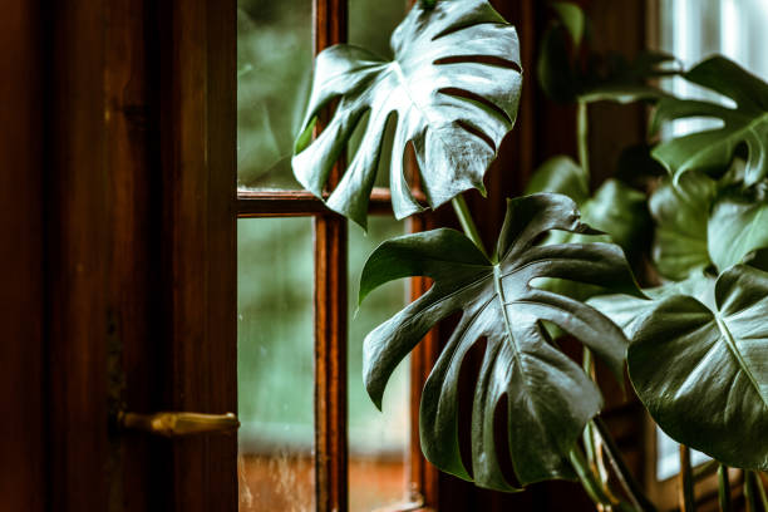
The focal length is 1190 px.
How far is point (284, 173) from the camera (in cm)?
127.9
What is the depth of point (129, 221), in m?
1.131
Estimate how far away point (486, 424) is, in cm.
103.1
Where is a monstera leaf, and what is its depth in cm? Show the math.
Position in the image: (506, 336)
Edge pixels: (498, 487), (508, 201)
Span in pixels = sqrt((508 - 498)**2 + (487 - 201)**2) = 286 px
Actual span ~ 25.3 cm
Distance = focal length * actual span / span in pixels = 1190 * 25.3 / 286 = 105.3 cm
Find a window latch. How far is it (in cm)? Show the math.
Position in the image: (177, 423)
Edge pixels: (117, 422), (239, 424)
Span in pixels = sqrt((239 - 117)**2 + (424 - 422)**2) = 122 px
Actual span ~ 11.2 cm
Distance = focal length * actual span / span in pixels = 1190 * 11.2 / 122 = 109.2 cm
